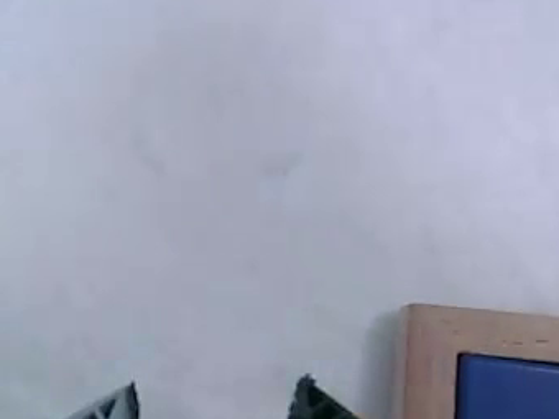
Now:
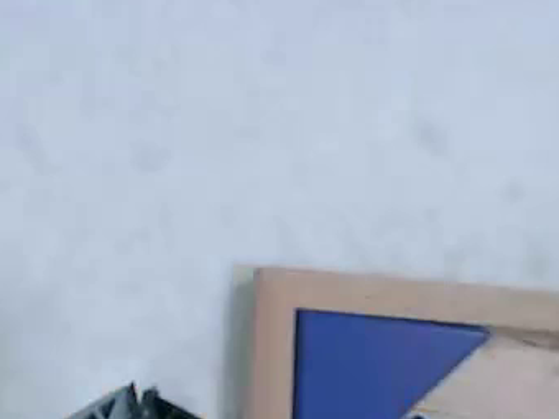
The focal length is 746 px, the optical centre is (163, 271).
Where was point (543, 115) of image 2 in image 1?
out of view
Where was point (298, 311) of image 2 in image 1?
[459, 355]
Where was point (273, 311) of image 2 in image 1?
[429, 355]
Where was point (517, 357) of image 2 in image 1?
out of view
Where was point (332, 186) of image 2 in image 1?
[496, 203]
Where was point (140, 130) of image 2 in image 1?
[270, 137]
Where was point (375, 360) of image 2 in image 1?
[552, 416]
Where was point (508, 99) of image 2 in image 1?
out of view
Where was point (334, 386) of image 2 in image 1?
out of view
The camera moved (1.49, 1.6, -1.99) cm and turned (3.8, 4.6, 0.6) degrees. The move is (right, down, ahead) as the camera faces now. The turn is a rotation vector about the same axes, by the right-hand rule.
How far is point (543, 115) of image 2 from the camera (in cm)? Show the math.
Match in image 1: out of view, so can't triangulate
Depth by eye ≈ 18.5 cm
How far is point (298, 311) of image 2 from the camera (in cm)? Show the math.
Match in image 1: (459, 355)
Lens distortion: small
With the camera's turn undone = (459, 355) rotated by (-3.8, -4.6, -0.6) degrees = (395, 400)
Disparity in x = 395 - 298 = 97 px
Pixels from centre = 395 - 163 = 232 px
Depth = (focal length × move right - pixels from centre × move ahead) / disparity = (746 × 1.49 - 232 × (-1.99)) / 97 = (1111.54 - (-461.68)) / 97 = 1573.22 / 97 = 16.2 cm
